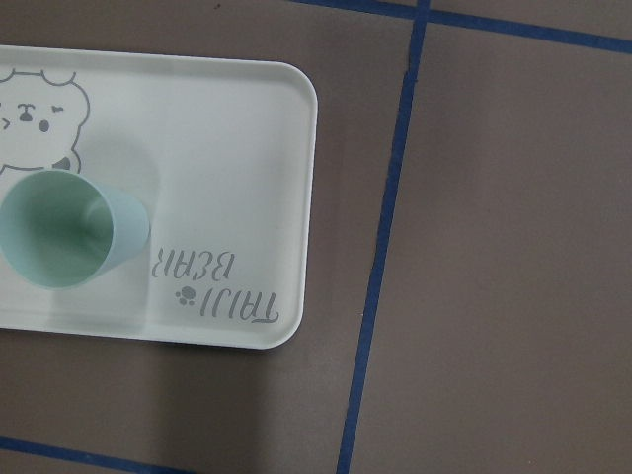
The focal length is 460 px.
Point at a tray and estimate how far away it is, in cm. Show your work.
Position in the image: (204, 137)
Opposite edges: (142, 339), (160, 55)
Size in pixels = √((160 − 142)² + (339 − 55)²) = 285 px
Real size ≈ 22.5 cm
Distance = focal length × real size ÷ size in pixels = 460 × 22.5 ÷ 285 = 36.3 cm
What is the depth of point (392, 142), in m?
0.360
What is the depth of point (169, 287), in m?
0.369
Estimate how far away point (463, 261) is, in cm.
36.4
